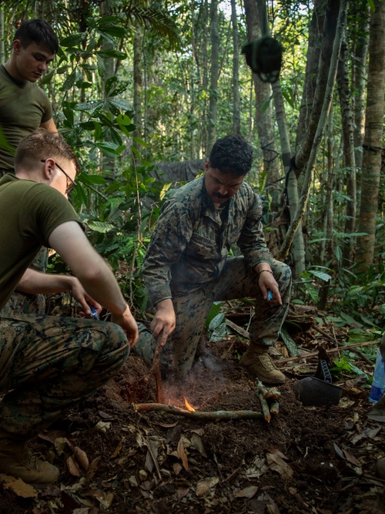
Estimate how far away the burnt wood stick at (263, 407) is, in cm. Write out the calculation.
Edges: (260, 390), (268, 422)
Physical size: about 19.4 cm
Apparent size = sqrt((268 - 260)^2 + (422 - 390)^2) = 33 px
Focal length: about 440 px
Distance = focal length * physical size / apparent size = 440 * 19.4 / 33 = 258.7 cm
